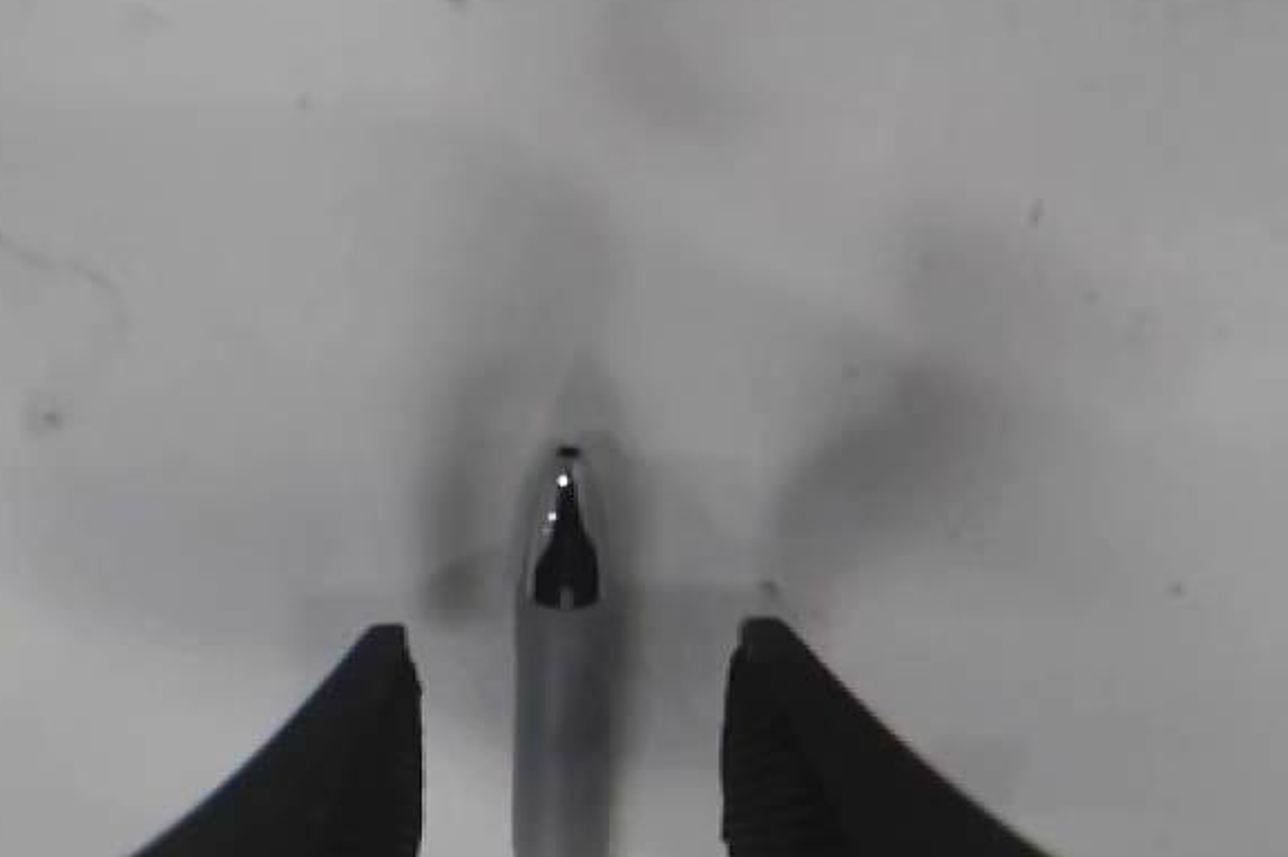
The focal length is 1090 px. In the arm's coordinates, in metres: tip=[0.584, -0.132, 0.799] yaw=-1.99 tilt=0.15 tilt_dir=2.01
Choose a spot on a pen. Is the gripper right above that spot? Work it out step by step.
Pen: pixel (563, 692)
Going straight down, the gripper lands at: (567, 655)
Gap right in the image ≈ -0.001 m
Gap up in the image ≈ -0.004 m
Image right, in the arm's axes = (cos(yaw), sin(yaw)) = (cos(-1.99), sin(-1.99)) = (-0.407, -0.913)
Image up, in the arm's axes = (-sin(yaw), cos(yaw)) = (0.913, -0.407)
Move = gap right × image right + gap up × image up = -0.001 × (-0.407, -0.913) + (-0.004) × (0.913, -0.407) = (-0.003, 0.003) m
Target = tip + move = (0.584, -0.132) + (-0.003, 0.003) = (0.581, -0.129) m
Distance to move = √((-0.003)² + 0.003²) = 0.004 m
Lined up (within 0.02 m)? 0.004 < 0.02, so yes
